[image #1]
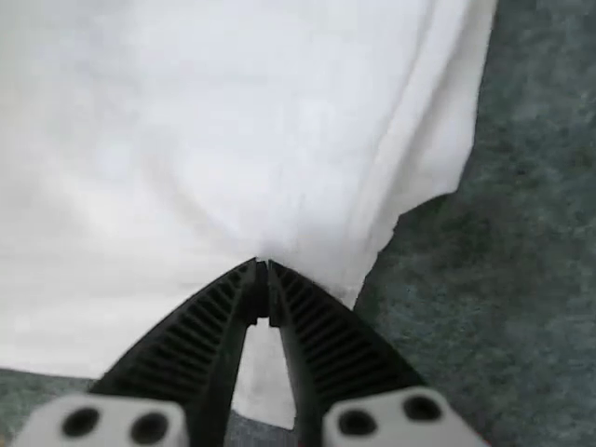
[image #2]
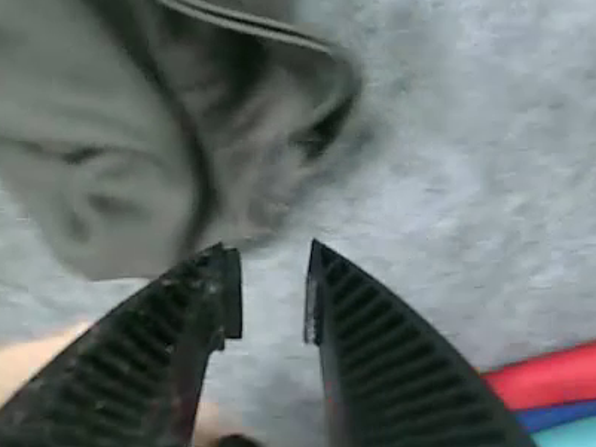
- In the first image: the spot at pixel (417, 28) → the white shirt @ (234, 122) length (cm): 5.3
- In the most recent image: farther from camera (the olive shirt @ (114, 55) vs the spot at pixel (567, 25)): spot at pixel (567, 25)
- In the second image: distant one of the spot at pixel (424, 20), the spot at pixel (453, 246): spot at pixel (453, 246)
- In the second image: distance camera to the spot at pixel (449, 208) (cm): 20.8
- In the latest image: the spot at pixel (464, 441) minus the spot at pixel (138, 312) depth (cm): -2.4
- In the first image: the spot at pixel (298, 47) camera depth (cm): 10.7
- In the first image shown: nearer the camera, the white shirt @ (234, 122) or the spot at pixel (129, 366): spot at pixel (129, 366)
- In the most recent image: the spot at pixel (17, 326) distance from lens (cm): 23.3
